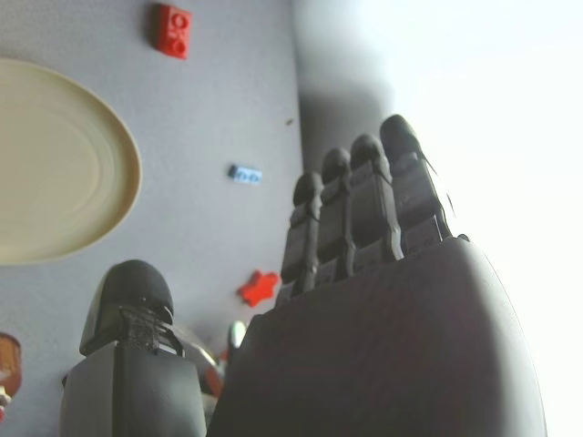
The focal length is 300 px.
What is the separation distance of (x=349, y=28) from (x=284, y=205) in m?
0.215

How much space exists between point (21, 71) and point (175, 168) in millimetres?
126

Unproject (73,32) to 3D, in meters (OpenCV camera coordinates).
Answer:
(-0.165, -0.139, 0.202)

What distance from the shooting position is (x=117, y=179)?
255 millimetres

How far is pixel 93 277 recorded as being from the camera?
0.953 ft

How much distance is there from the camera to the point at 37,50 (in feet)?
0.638

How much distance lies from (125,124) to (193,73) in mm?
74

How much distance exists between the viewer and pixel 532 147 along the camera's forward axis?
30.4 centimetres

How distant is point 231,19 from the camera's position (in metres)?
0.265

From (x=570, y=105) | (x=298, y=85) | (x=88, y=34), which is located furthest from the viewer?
(x=298, y=85)

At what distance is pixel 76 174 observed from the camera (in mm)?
236

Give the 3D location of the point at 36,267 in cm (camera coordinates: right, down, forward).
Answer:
(-23.7, 3.0, 25.4)

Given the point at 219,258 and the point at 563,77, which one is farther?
the point at 219,258

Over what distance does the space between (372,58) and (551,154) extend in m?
0.206

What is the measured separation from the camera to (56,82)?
197 mm

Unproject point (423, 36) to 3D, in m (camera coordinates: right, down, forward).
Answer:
(0.104, -0.184, 0.281)

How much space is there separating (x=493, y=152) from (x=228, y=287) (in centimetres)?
36.4

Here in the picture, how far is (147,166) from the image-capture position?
10.79 inches

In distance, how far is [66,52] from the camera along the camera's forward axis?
0.671ft

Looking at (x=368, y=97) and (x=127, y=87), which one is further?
(x=368, y=97)

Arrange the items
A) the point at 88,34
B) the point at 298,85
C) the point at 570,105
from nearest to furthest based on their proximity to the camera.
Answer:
1. the point at 88,34
2. the point at 570,105
3. the point at 298,85

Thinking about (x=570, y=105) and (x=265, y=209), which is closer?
(x=570, y=105)

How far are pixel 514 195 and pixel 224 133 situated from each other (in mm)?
326
